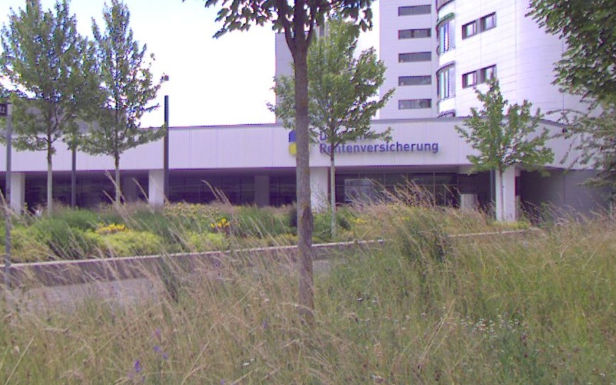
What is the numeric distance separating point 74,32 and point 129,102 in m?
3.63

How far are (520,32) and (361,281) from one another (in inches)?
1738

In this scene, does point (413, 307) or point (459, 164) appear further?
point (459, 164)

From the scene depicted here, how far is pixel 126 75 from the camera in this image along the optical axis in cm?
2254

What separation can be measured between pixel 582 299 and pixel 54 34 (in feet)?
53.6

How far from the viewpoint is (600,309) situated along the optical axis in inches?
294

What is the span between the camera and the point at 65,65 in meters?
18.7

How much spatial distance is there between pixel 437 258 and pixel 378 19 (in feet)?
10.9

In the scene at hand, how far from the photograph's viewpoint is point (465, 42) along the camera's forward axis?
5528 cm

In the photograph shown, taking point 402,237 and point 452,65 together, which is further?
point 452,65

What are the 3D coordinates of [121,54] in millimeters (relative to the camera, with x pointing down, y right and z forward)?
(-3918, -5460, 21940)

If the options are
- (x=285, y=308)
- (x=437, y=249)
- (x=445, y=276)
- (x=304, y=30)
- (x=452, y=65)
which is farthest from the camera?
(x=452, y=65)

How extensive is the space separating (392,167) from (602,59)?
117 ft

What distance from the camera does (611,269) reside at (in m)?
8.04

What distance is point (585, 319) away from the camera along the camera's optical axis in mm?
6491

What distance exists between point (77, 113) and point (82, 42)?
3.47 m

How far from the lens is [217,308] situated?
7098mm

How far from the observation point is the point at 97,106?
73.8 ft

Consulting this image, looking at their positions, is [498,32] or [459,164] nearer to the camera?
[459,164]

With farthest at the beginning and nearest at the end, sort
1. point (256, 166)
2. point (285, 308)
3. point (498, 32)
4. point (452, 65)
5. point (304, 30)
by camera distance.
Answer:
point (452, 65) > point (498, 32) > point (256, 166) > point (285, 308) > point (304, 30)

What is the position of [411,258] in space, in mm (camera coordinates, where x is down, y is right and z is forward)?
(748, 1165, 9347)

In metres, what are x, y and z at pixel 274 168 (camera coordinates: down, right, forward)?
(-1.45, -2.22, 49.15)

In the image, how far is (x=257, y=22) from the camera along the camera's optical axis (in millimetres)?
6346
